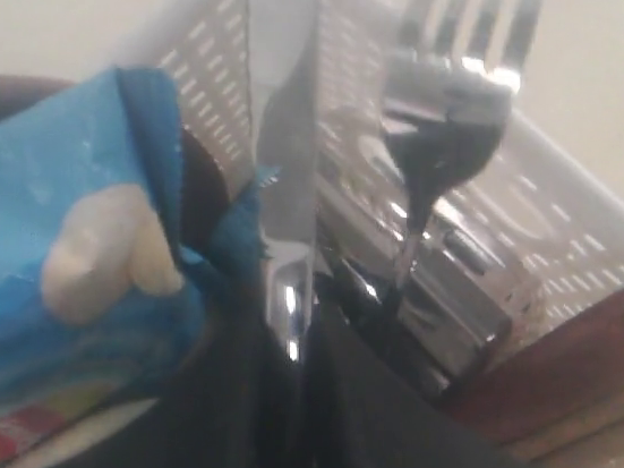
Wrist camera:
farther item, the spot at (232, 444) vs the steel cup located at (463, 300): steel cup located at (463, 300)
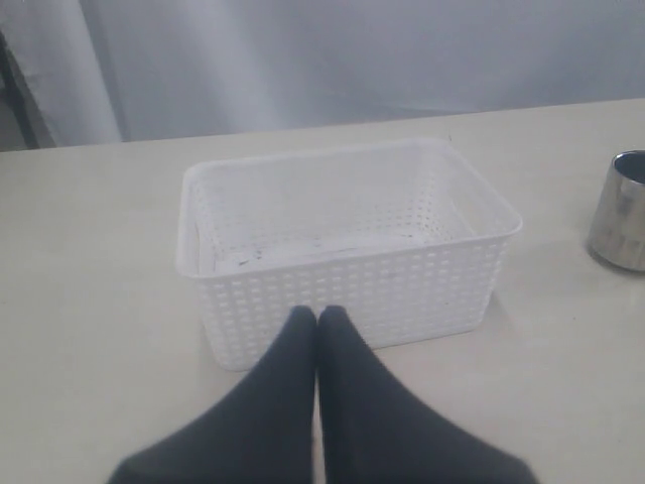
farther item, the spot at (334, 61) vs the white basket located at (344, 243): spot at (334, 61)
